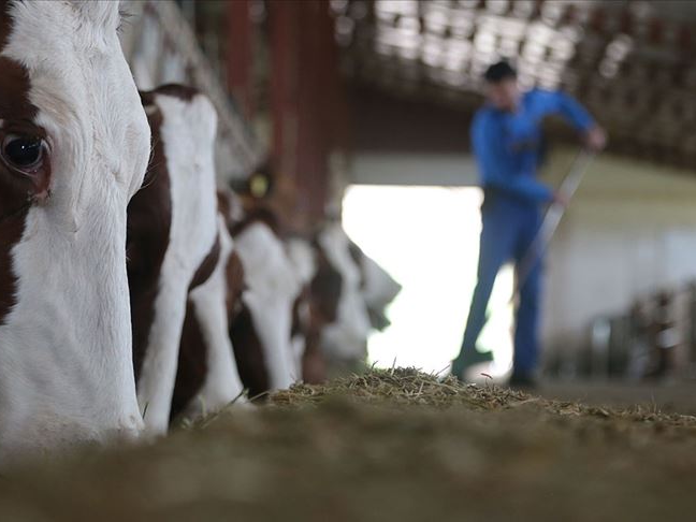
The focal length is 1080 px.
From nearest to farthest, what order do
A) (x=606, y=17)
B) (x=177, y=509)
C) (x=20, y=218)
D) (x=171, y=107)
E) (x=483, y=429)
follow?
(x=177, y=509) < (x=483, y=429) < (x=20, y=218) < (x=171, y=107) < (x=606, y=17)

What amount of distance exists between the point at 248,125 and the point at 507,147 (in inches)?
96.9

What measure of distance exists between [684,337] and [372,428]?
60.1ft

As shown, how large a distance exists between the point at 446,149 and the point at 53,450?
88.2 feet

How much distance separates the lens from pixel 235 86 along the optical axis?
28.0ft

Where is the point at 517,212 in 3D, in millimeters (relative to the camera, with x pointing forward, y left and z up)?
(7129, -1113, 322)

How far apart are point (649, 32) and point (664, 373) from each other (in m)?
5.86

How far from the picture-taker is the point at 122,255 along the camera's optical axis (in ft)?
6.40

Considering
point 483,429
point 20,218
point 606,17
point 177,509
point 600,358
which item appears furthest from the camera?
point 600,358

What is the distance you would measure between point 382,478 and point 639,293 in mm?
29499

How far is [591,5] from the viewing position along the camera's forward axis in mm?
18557

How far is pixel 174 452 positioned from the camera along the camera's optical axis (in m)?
1.11

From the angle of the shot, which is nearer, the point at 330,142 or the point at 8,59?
the point at 8,59

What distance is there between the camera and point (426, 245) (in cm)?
2910

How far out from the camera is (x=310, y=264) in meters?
7.72

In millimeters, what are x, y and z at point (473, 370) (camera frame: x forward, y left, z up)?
(7062, -816, -711)

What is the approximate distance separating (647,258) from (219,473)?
29475mm

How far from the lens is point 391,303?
12979 millimetres

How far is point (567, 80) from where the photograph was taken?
78.9ft

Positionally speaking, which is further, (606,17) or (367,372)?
(606,17)

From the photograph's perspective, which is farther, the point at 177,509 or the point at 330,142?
the point at 330,142

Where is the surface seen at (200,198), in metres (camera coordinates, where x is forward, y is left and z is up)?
(3.04, 0.42, 0.18)

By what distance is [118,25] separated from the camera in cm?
230
